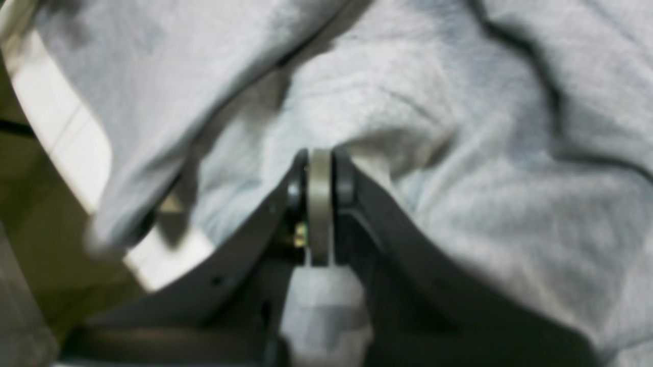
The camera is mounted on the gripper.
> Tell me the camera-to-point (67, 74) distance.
around 22.8 cm
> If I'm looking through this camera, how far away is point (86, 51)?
around 22.5 cm
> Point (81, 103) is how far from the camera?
around 22.8 cm
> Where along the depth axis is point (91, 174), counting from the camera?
around 22.2 cm
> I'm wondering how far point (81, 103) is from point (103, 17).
around 7.1 cm
